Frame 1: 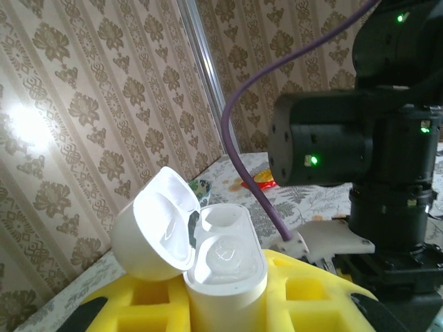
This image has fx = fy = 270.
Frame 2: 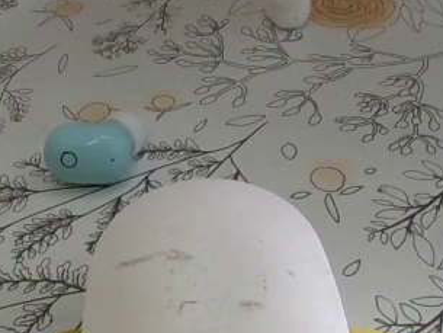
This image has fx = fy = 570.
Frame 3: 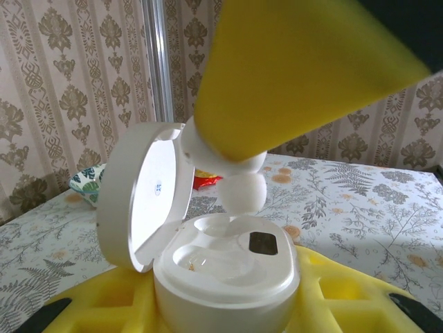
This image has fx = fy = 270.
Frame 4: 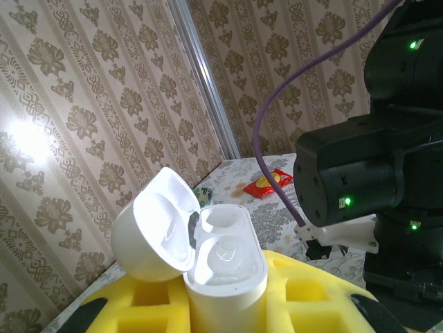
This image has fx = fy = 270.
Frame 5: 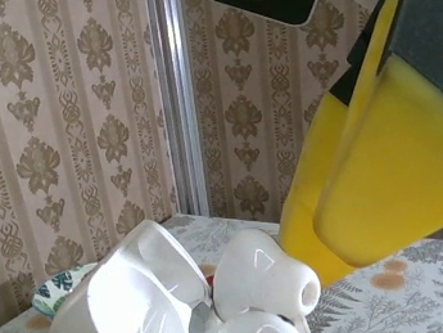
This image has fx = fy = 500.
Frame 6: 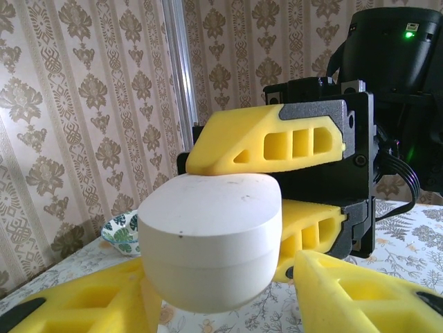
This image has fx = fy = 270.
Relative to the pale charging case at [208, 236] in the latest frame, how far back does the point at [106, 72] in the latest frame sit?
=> Approx. 53.0 centimetres
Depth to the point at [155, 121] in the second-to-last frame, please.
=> Approx. 85.8 centimetres
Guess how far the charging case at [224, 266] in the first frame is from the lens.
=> Approx. 6.7 centimetres
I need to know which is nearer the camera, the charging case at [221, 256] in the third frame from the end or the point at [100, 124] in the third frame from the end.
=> The charging case at [221, 256] in the third frame from the end
